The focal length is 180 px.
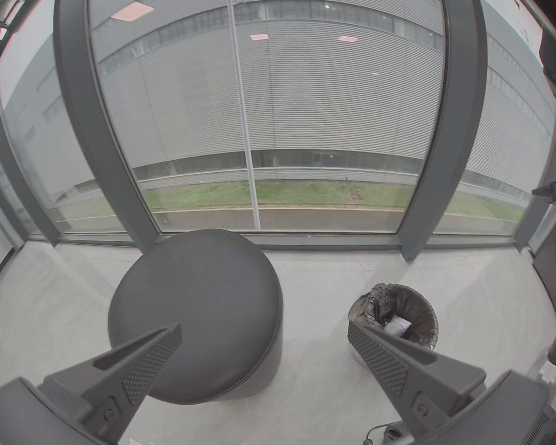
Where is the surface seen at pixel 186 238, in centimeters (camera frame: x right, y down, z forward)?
(-18.7, 3.1, 33.8)

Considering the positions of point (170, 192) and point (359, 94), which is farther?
point (170, 192)

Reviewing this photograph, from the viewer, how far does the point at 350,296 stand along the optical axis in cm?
69.7

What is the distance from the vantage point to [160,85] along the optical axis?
0.498 metres

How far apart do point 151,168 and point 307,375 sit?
1067 mm

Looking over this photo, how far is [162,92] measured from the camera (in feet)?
1.693

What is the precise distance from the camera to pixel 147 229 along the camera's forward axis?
0.850 metres

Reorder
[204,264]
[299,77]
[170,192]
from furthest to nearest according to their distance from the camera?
[170,192]
[299,77]
[204,264]

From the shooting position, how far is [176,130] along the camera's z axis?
62.0 centimetres

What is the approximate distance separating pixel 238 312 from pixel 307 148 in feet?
2.111

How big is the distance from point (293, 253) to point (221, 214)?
41.9 cm

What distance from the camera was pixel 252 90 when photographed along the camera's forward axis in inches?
21.61

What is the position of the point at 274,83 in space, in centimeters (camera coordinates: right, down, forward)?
(-0.2, -48.5, 53.4)

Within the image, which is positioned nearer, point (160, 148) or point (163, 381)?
point (163, 381)

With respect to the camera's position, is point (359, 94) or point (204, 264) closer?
point (204, 264)

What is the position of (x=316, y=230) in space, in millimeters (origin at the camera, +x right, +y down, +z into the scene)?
(204, 42, 932)

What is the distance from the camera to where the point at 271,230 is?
3.084 feet

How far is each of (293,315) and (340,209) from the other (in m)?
0.531

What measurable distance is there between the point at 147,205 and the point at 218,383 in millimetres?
979

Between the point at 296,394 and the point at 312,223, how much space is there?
28.81 inches

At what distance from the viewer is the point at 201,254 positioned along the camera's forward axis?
0.303 m

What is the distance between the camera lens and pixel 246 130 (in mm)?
640

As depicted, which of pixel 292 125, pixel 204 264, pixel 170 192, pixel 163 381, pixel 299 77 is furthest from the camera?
pixel 170 192
